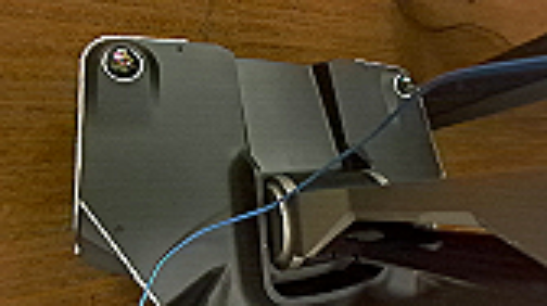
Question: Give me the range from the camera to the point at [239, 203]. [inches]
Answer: ~16 inches

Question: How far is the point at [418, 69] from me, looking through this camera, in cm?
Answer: ~105 centimetres

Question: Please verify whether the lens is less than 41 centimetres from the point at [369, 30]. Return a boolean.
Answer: false

